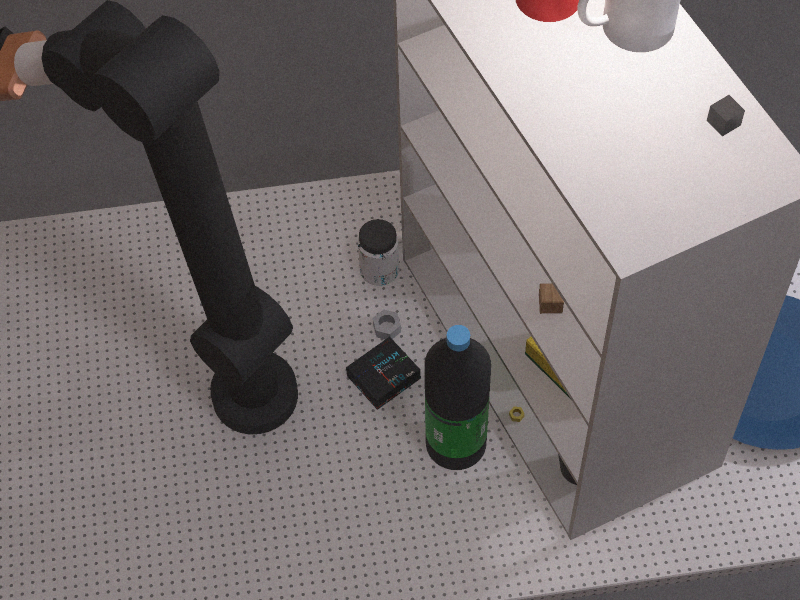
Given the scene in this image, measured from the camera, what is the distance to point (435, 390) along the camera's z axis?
199.3 cm

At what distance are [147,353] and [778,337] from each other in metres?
0.945

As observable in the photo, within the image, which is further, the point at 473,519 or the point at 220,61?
the point at 220,61

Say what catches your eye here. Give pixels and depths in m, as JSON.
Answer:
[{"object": "bottle", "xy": [457, 400], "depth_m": 1.992}, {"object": "box", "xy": [383, 373], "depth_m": 2.227}]

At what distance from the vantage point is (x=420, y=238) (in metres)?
2.321

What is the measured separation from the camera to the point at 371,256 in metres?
2.267

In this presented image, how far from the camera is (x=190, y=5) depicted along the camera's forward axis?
3.725 metres

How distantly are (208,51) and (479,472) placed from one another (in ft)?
2.621

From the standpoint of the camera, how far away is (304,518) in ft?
7.029

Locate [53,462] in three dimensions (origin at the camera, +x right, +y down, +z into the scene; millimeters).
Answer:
(-500, 234, 2196)

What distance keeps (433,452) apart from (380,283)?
0.303 m

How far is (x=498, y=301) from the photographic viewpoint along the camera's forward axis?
211.4 cm

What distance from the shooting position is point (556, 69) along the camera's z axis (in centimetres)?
167.5

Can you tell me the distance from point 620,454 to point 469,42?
0.576m

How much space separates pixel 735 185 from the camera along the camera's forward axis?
5.212 ft

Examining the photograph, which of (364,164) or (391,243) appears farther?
(364,164)

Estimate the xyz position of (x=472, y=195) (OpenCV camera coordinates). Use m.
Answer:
(0.095, -0.137, 2.002)

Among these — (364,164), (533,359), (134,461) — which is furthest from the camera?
(364,164)
